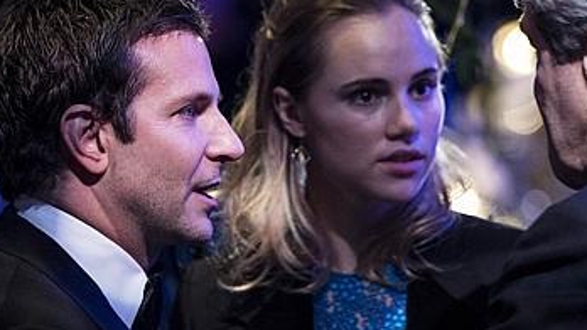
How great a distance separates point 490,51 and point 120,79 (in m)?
5.91

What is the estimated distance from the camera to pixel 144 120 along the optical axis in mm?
5100

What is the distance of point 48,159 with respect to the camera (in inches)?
199

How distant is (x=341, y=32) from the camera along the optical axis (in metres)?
6.53

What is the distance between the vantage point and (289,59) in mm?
6706

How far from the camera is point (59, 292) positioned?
15.6 feet

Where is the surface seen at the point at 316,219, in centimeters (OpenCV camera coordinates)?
(4, 11, 673)

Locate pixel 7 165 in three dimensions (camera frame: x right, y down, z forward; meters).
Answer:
(-0.43, 0.00, 5.12)

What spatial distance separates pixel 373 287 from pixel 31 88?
1674 mm

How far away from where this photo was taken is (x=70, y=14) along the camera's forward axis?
16.6ft

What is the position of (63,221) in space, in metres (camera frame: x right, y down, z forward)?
(-0.34, 0.08, 5.03)

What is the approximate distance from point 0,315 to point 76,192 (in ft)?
1.74

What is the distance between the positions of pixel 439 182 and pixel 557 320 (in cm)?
219

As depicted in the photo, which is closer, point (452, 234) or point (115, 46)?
point (115, 46)

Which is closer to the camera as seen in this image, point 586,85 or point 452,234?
point 586,85

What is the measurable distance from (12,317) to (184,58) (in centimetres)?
77

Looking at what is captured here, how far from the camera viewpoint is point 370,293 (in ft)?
21.5

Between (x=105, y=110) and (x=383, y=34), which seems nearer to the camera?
(x=105, y=110)

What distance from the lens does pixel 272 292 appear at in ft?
21.6

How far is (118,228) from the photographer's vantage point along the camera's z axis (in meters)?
5.11

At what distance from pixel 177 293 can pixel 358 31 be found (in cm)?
66
